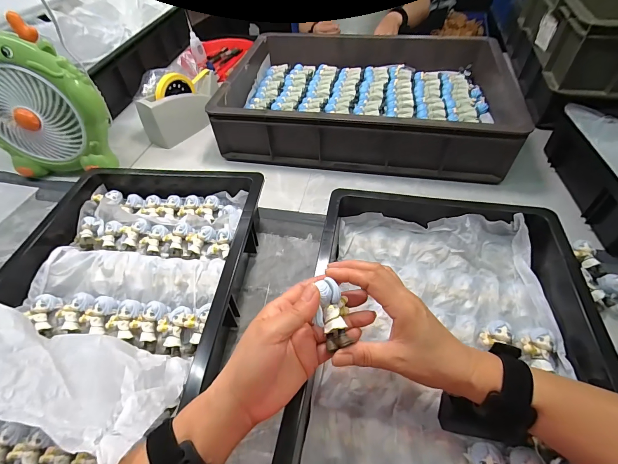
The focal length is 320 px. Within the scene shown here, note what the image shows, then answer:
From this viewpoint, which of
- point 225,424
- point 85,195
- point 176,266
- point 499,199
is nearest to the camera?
point 225,424

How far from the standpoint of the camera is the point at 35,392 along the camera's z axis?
0.860 feet

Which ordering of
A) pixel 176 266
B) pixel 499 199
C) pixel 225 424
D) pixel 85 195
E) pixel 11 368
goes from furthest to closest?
pixel 499 199
pixel 85 195
pixel 176 266
pixel 11 368
pixel 225 424

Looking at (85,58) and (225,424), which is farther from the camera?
(85,58)

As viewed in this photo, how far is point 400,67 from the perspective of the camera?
0.746 metres

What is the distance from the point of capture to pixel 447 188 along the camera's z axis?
22.28 inches

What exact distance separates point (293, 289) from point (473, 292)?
260 mm

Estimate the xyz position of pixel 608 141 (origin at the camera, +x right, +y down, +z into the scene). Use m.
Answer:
(0.508, -0.153, 0.537)

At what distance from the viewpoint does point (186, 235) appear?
46.2 cm

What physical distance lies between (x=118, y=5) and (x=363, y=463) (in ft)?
4.042

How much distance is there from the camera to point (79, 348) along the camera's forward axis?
319mm

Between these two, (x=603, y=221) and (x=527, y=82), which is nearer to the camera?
(x=603, y=221)

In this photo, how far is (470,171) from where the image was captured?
0.562 meters

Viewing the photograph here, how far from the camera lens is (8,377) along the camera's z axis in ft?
0.864

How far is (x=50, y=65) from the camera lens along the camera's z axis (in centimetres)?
48.6

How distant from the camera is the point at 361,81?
2.343ft

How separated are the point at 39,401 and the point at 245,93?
2.009 feet

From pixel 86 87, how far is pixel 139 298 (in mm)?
374

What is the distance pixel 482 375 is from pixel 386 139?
1.353ft

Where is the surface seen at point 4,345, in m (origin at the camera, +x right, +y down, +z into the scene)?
(-0.273, 0.102, 0.283)

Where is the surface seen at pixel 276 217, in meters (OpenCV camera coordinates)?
(-0.057, -0.025, 0.549)

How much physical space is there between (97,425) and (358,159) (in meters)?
0.526

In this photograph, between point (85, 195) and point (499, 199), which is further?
point (499, 199)
